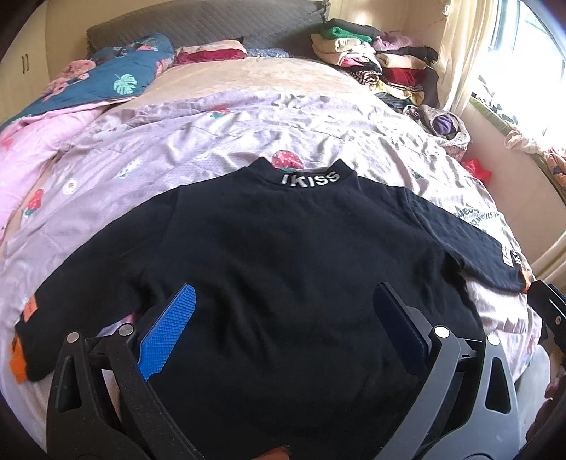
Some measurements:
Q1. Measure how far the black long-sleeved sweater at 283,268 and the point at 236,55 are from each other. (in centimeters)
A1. roughly 156.1 cm

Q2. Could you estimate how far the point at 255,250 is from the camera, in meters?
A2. It's about 0.235 m away.

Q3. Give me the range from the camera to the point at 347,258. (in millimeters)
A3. That's 242 mm.

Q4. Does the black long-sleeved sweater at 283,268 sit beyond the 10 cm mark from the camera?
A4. Yes.

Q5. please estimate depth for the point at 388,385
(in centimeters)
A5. Its depth is about 14.3 cm.

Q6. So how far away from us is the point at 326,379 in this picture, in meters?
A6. I'd say 0.152 m.

